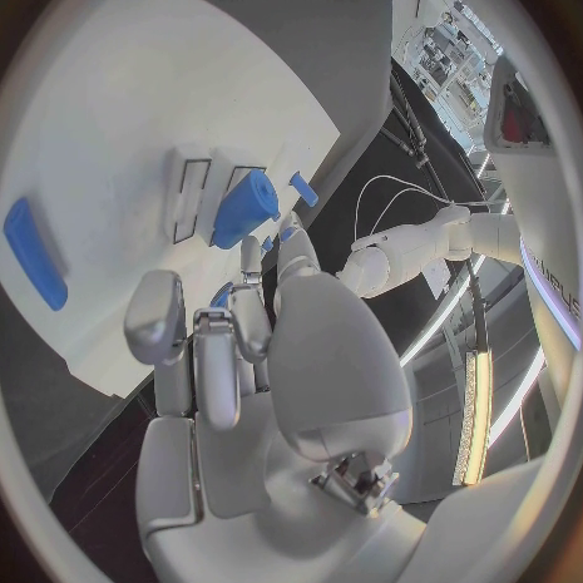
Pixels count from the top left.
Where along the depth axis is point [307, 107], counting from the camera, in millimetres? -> About 125 millimetres.
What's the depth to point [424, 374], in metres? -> About 2.517 metres.
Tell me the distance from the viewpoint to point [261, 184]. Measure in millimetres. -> About 112 millimetres.
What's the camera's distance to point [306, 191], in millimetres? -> About 202 millimetres.
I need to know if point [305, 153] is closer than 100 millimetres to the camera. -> No.
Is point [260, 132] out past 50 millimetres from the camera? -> Yes.
